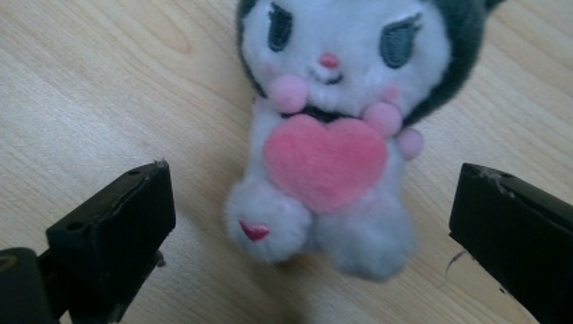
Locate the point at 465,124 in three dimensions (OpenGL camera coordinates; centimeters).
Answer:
(7.7, 1.6, -12.6)

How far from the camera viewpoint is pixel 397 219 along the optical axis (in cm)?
7.1

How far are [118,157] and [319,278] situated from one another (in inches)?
3.76

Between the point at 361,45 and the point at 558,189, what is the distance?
126 mm

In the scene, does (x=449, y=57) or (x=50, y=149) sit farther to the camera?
(x=50, y=149)

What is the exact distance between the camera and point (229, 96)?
0.12 metres

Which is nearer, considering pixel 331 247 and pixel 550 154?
pixel 331 247

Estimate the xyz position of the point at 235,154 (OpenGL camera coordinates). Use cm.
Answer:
(-2.0, 0.3, -11.9)

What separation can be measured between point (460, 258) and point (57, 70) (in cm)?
18.3

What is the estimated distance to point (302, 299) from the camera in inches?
4.87

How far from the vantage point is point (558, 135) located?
130 millimetres

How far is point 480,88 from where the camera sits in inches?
4.95

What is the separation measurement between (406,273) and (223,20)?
0.13m

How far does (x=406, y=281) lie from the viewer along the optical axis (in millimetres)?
127

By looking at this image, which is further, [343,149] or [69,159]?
[69,159]

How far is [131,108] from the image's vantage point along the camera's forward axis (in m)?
0.12

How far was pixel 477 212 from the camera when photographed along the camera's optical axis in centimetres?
7.8
